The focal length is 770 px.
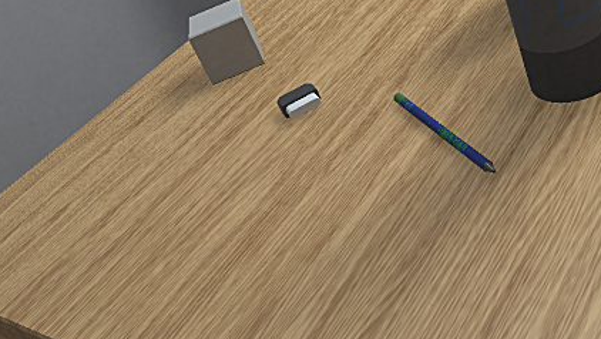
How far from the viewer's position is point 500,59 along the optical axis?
0.566m

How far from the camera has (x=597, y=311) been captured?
35.8 centimetres

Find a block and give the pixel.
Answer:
(225, 42)

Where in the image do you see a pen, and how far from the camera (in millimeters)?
(445,134), 507 millimeters

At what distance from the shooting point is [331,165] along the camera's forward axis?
54.4cm

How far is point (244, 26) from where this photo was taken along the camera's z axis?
2.295 feet

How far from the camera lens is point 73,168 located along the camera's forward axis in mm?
701

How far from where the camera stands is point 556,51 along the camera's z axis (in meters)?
0.469

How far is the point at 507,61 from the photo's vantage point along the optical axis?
1.834 ft

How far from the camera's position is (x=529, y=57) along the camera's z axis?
0.488 meters
